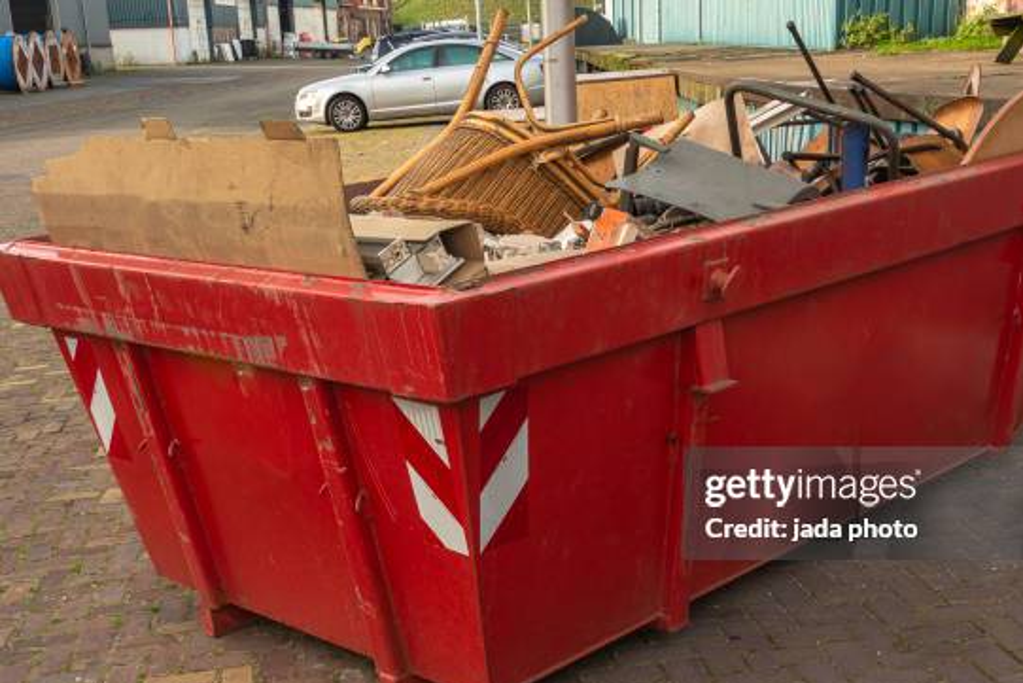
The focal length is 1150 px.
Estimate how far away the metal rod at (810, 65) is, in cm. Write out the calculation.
Edge pixels: (787, 20), (831, 103)
True size ≈ 34.9 cm
Size in the image = √((831 - 787)² + (103 - 20)²) = 94 px
Depth = focal length × true size / size in the image = 1150 × 34.9 / 94 = 427.0 cm
